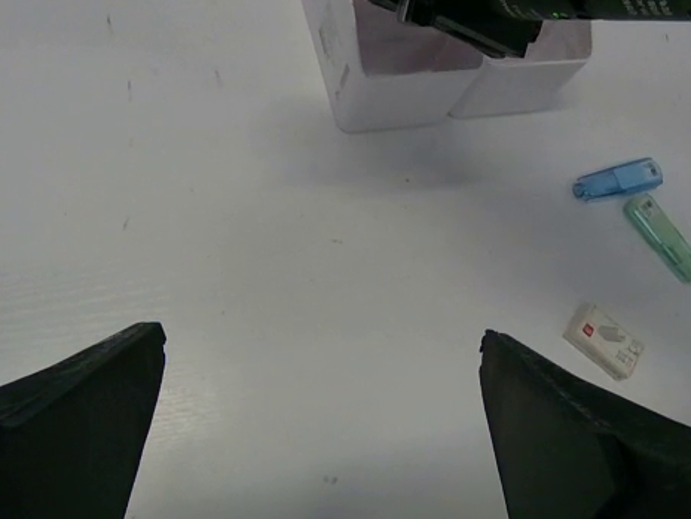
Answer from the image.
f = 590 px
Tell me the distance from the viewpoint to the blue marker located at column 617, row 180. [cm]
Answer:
48.1 cm
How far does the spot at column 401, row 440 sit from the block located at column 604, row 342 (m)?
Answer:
0.169 m
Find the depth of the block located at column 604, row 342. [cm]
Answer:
42.6 cm
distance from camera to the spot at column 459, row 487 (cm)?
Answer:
38.1 cm
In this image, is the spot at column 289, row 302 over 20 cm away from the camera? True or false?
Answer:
true
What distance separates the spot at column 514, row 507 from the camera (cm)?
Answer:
11.7 cm
